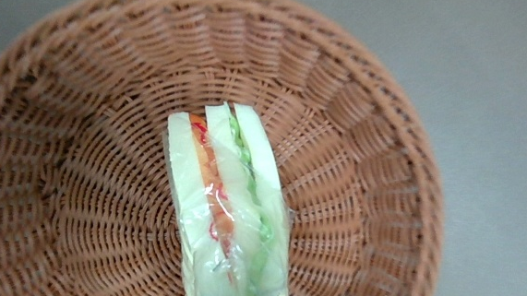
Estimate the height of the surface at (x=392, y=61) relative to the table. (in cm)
Its height is 0.0 cm.
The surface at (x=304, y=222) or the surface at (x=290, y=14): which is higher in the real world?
The surface at (x=290, y=14) is higher.
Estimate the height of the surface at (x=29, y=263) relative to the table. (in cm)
It's 2.9 cm up.
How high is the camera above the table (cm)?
The camera is at 25.8 cm.
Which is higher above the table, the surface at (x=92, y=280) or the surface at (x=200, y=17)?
It's the surface at (x=200, y=17).
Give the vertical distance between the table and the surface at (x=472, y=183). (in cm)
It's 0.0 cm up.
